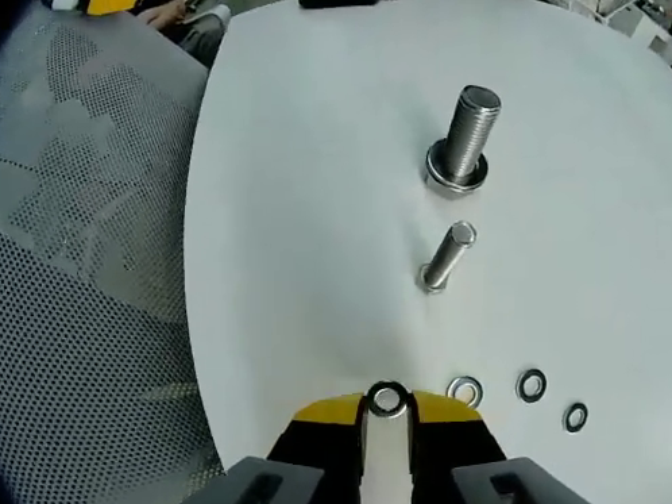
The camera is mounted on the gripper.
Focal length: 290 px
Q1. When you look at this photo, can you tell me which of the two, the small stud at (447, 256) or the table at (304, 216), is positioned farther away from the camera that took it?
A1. The table.

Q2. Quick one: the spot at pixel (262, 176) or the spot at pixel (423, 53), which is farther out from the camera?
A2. The spot at pixel (423, 53).

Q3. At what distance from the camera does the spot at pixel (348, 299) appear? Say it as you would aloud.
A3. Fifteen centimetres.

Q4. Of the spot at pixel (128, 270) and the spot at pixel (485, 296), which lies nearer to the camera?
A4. The spot at pixel (485, 296).

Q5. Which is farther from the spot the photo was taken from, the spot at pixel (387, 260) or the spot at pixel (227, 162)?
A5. The spot at pixel (227, 162).

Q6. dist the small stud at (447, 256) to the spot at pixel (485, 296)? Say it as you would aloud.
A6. Six centimetres.

